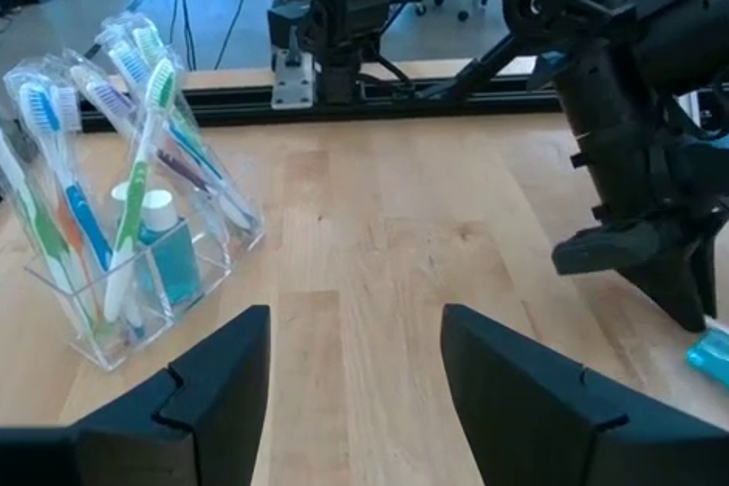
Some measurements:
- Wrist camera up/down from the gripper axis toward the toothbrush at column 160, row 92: Up
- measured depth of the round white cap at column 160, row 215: 33.8 cm
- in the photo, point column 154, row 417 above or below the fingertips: Below
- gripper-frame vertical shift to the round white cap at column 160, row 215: 4.9 cm down
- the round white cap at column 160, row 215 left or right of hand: Left
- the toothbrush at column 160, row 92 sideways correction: 10.2 cm left
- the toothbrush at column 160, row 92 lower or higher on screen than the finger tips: Higher
